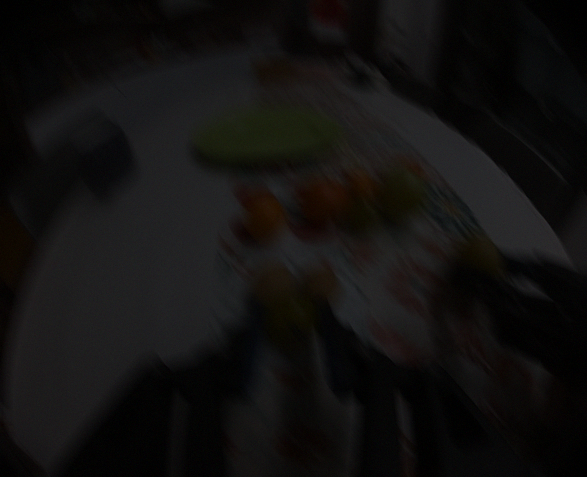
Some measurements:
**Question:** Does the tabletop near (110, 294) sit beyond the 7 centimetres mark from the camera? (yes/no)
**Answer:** Yes.

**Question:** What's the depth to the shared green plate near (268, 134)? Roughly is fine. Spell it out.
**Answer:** Thirty-one centimetres.

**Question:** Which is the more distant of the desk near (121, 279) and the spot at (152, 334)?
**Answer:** The desk near (121, 279).

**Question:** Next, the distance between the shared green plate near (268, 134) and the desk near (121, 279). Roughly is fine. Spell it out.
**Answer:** Twenty-eight centimetres.

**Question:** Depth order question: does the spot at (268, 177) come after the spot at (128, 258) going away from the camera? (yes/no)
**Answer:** Yes.

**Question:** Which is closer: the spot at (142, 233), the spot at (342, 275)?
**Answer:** The spot at (342, 275).

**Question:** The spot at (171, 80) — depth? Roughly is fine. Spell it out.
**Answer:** One hundred twenty centimetres.

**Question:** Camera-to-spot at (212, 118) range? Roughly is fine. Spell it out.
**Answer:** Forty centimetres.

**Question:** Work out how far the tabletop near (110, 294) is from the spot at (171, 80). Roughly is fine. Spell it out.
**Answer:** One hundred eighty-nine centimetres.

